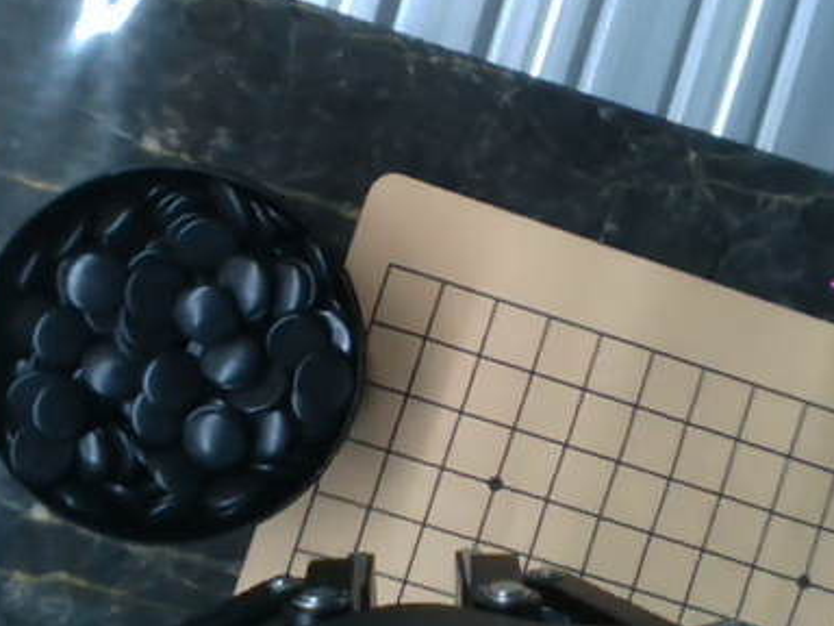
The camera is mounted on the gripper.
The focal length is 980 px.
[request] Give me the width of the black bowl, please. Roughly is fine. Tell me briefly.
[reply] About 13 cm.
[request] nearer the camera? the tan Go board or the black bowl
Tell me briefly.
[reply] It's the black bowl.
